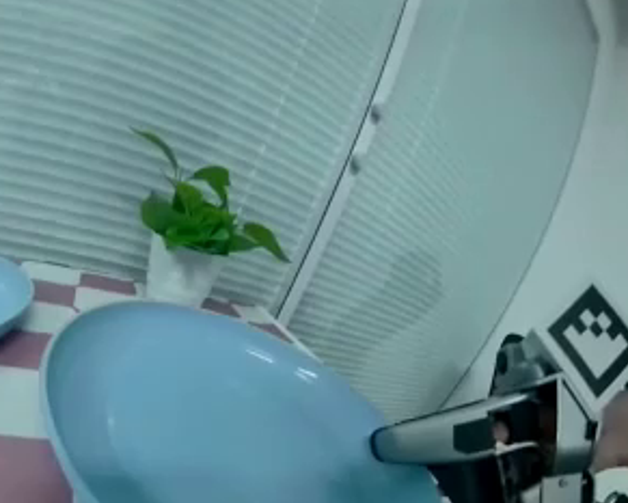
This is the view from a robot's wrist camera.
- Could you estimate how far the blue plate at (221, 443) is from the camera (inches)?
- Looks like 5.7in.
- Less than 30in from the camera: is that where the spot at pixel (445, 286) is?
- No
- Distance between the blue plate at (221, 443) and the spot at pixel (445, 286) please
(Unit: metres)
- That's roughly 1.001m.
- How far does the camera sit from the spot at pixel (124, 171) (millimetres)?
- The depth is 456mm.
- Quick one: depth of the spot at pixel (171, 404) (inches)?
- I'd say 5.6in.
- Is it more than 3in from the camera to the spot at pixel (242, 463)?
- Yes
